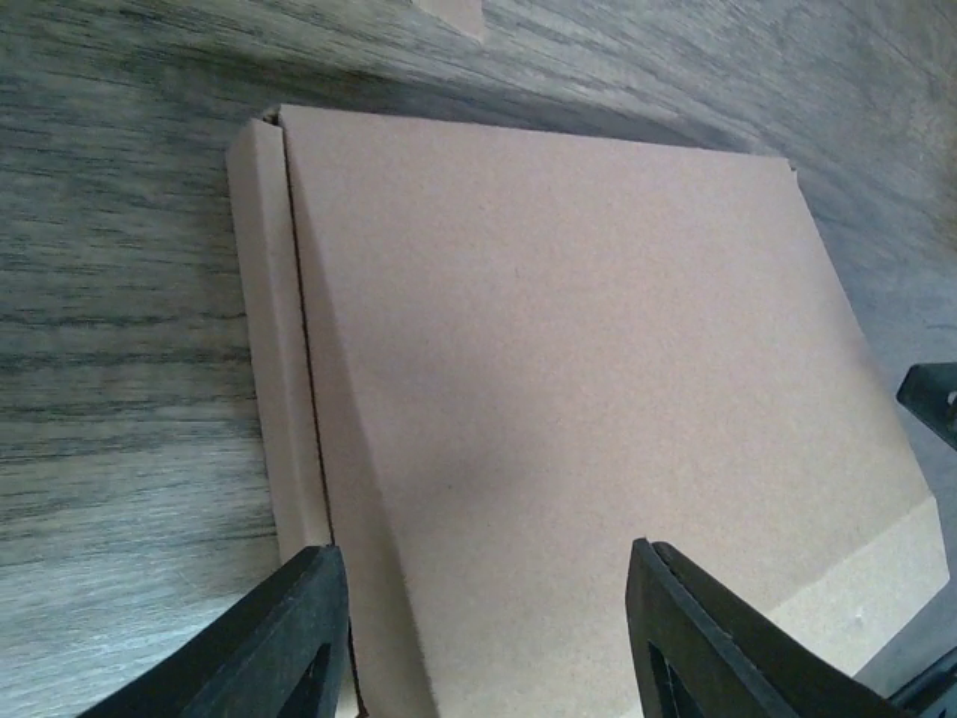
From the wrist camera's point of view, how high or low is the paper box at (x=549, y=350) relative to the gripper's aim? (Unit: metres)
Answer: Up 0.017 m.
In the left-right direction, how far is the paper box at (x=549, y=350) from the fingers? (Unit: metres)
Answer: Right 0.014 m.
Compute the distance along the gripper's forward axis from the finger tips to the paper box at (x=549, y=350). (Unit: metres)
Answer: 0.054 m.
